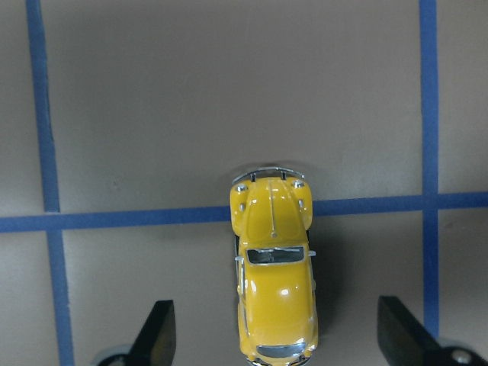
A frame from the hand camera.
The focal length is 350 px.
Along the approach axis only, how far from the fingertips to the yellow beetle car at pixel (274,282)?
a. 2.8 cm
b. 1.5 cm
a
